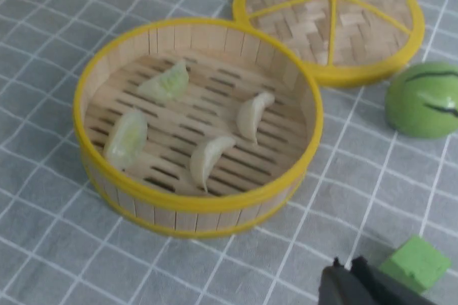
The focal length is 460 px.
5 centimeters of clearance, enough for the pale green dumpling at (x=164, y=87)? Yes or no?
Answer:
yes
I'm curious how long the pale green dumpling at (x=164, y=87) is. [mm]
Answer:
48
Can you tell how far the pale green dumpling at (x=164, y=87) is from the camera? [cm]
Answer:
45.9
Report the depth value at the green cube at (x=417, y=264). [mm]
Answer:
355
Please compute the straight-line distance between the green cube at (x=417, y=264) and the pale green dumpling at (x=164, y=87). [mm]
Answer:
275
